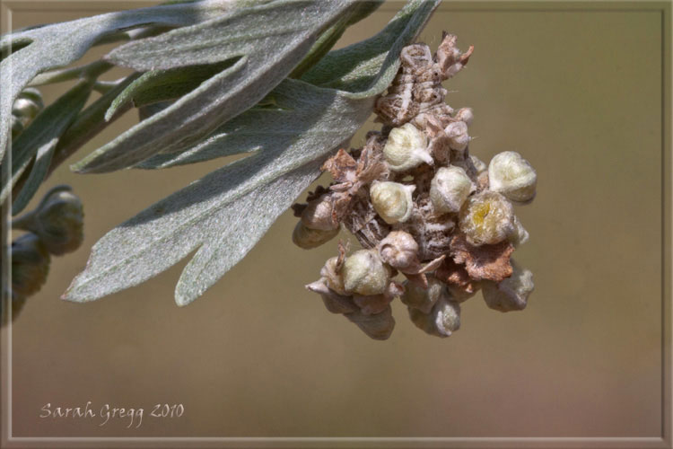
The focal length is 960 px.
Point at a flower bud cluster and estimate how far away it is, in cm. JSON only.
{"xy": [419, 211], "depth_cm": 5.9}
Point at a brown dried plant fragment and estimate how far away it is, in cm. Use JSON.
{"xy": [483, 259], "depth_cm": 5.9}
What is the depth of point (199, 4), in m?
0.062
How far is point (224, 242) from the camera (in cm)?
5.8
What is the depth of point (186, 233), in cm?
5.8
